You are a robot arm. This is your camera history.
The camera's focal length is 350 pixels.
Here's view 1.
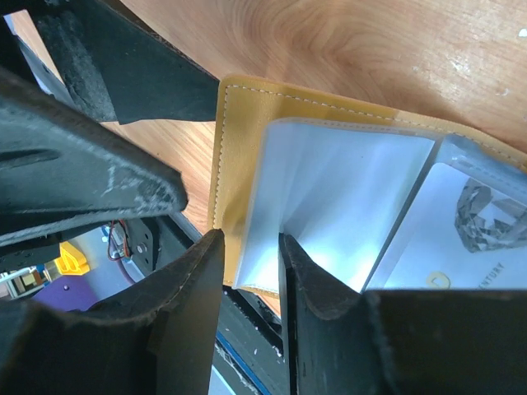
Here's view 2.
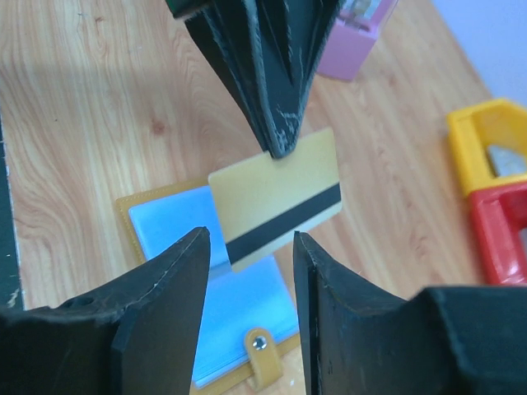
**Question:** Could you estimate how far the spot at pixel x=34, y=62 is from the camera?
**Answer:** Looks like 0.295 m.

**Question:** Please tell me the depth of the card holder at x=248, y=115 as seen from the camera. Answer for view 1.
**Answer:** Roughly 0.126 m from the viewpoint.

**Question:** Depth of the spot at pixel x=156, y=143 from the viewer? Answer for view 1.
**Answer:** Close to 0.279 m.

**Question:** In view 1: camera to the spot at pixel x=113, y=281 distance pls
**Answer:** The depth is 0.551 m.

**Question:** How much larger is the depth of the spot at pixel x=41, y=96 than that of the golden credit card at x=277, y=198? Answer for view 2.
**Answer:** Just about 0.102 m.

